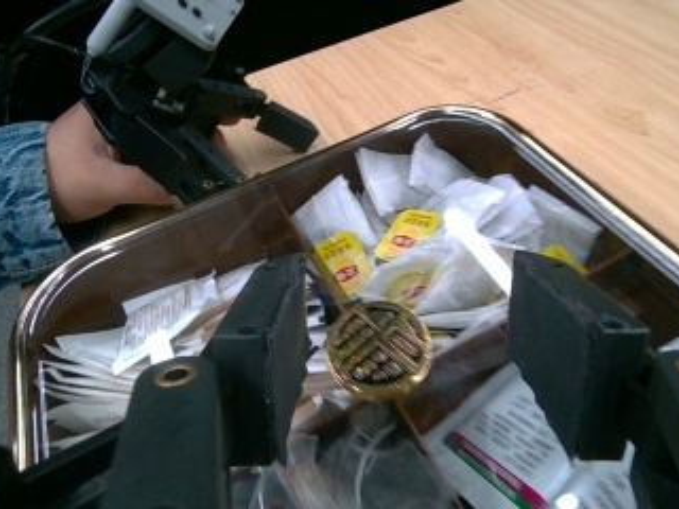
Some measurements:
What distance is the round gold knob located at (382,350) from the camera at (centimetres)? Number only.
Answer:
14.3
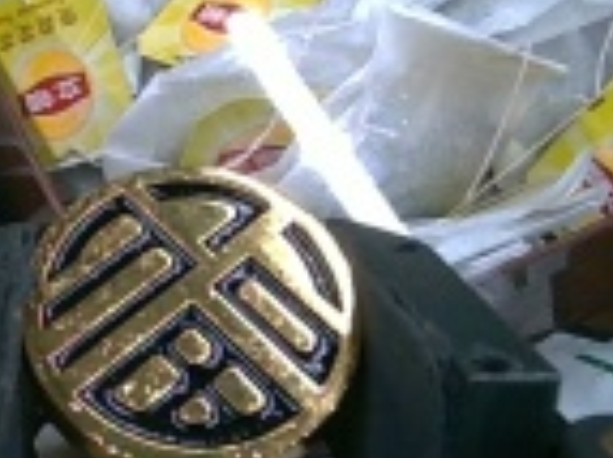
What distance is the round gold-and-black medallion located at (190,323) from the camera at (centimetres)? Number only.
Answer:
8.5
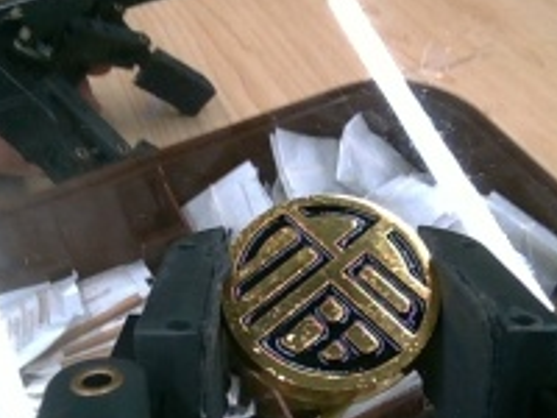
What distance is point (494,171) from the camera at (centimetres)? Number only.
Answer:
24.4
